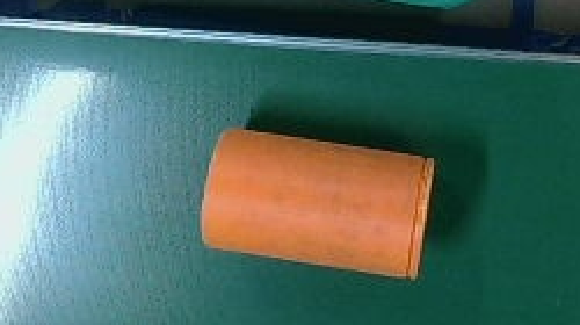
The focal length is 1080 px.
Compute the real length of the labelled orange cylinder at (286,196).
around 8.2 cm
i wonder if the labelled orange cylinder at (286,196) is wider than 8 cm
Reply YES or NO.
NO
